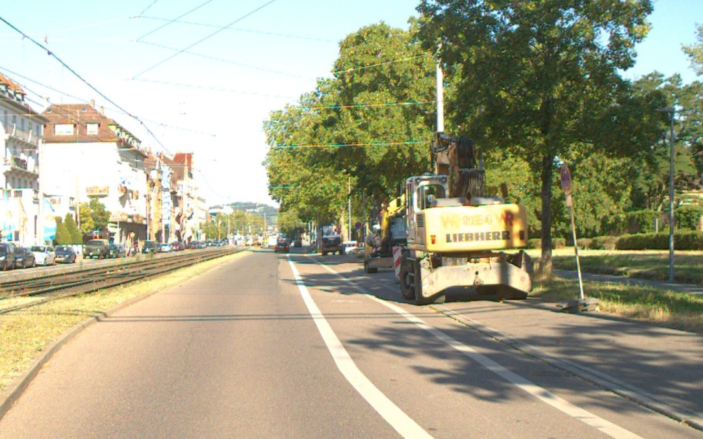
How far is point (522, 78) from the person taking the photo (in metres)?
29.5

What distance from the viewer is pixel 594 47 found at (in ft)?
96.8

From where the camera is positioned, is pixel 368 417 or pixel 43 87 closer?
pixel 368 417

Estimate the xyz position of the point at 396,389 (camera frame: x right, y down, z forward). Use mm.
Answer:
(483, 1771, 11454)

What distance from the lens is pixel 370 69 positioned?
195ft

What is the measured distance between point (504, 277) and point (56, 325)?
39.5 feet

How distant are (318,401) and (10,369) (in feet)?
12.4

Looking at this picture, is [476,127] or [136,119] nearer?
[476,127]

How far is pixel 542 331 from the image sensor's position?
739 inches

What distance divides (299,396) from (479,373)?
10.1 feet

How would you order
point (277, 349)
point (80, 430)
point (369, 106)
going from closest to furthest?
1. point (80, 430)
2. point (277, 349)
3. point (369, 106)

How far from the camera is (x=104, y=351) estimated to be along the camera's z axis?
1523cm

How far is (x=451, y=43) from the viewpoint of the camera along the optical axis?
32.9 m

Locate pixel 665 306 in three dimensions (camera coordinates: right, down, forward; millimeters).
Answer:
(5806, 1551, 19923)

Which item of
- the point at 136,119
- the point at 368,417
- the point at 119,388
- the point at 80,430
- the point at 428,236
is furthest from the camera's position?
the point at 136,119

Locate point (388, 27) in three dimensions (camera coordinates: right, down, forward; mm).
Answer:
(2092, -10481, 60685)

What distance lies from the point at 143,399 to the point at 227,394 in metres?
0.90

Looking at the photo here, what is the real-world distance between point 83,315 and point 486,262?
10.5 meters

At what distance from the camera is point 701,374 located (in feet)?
40.7

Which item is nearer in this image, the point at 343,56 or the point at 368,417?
the point at 368,417

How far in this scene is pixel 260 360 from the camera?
46.5 ft

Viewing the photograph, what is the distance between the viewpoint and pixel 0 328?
56.5 feet

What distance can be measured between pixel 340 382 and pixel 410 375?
3.97 feet
